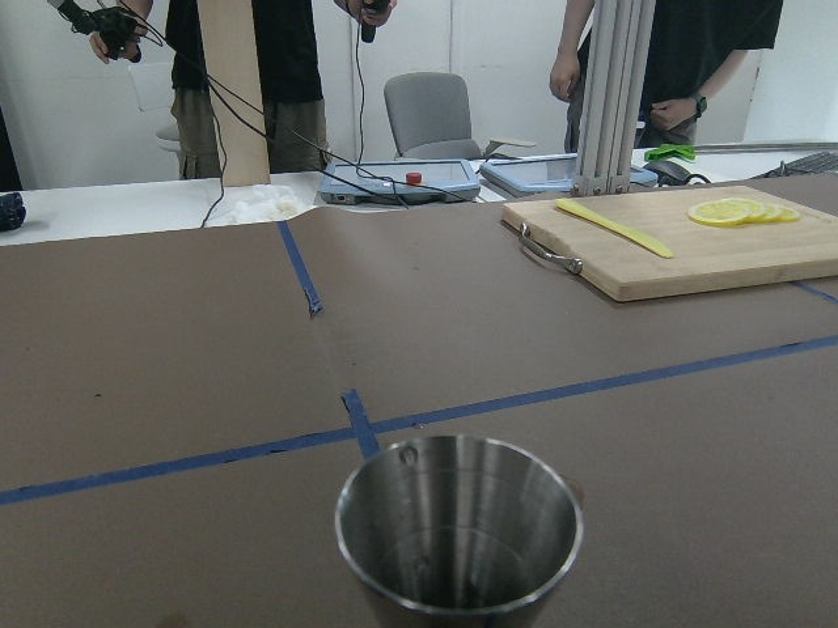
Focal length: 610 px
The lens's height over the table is 20.5 centimetres.
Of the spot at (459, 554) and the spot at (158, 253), the spot at (158, 253) is lower.
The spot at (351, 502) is 11.2 centimetres above the table.
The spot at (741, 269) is 1.7 centimetres above the table.
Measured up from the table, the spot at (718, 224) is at 2.1 centimetres.
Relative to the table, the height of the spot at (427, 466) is 11.0 centimetres.
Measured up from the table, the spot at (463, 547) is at 8.9 centimetres.
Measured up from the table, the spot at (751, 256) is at 1.8 centimetres.
